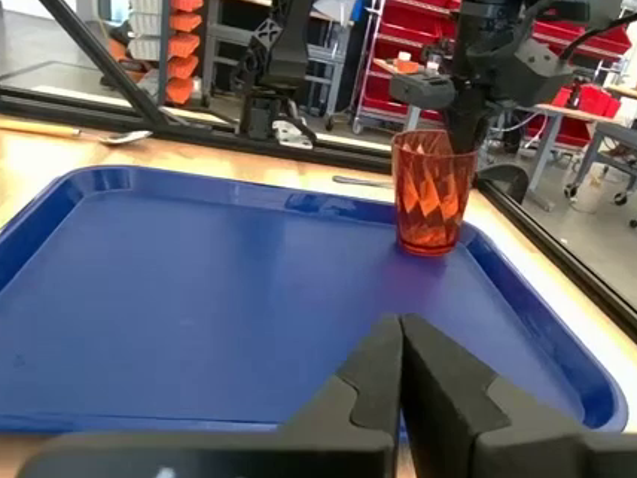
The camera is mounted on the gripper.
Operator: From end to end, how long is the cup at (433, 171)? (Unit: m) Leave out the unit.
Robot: 0.13
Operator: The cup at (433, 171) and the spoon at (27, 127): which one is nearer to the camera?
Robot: cup
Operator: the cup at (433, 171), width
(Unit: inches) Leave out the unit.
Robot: 3
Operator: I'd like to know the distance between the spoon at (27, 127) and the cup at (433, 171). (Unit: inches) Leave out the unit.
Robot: 19
